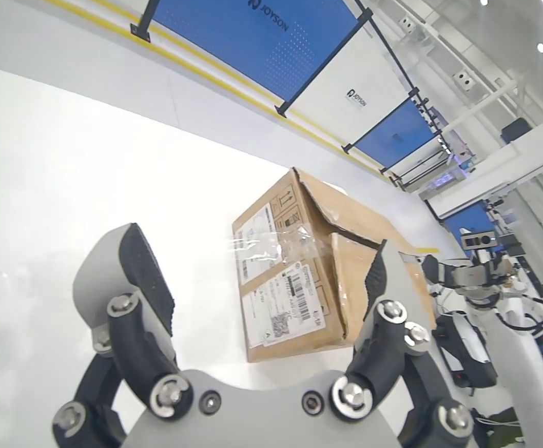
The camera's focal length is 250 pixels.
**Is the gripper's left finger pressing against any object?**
No, nothing is against it

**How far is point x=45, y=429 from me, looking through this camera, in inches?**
about 6.9 in

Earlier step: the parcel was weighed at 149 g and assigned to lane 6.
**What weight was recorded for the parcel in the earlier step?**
149 g

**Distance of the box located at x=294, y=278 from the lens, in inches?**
about 12.0 in

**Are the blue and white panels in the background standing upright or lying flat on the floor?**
Standing upright

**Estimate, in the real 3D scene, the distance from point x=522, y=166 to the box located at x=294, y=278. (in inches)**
about 240.2 in

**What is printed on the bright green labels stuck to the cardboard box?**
The labels are white, not green; they have black print and codes

